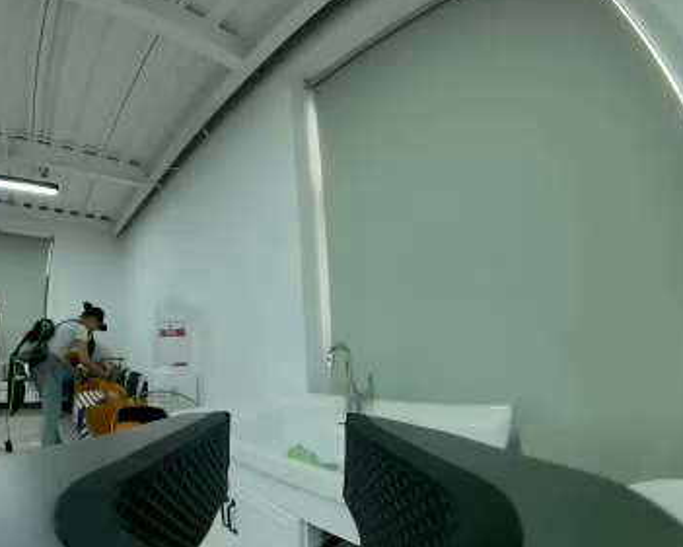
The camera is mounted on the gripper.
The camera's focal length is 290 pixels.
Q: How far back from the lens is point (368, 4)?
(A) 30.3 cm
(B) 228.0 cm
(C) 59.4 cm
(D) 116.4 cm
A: D
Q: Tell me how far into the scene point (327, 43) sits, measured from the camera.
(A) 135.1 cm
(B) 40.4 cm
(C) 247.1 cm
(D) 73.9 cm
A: A
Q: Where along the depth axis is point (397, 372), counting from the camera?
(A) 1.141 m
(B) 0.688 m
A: A
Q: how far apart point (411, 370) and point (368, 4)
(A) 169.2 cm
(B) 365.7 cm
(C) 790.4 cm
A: A
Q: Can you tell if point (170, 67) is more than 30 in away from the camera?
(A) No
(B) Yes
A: B
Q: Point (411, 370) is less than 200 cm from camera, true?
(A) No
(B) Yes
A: B
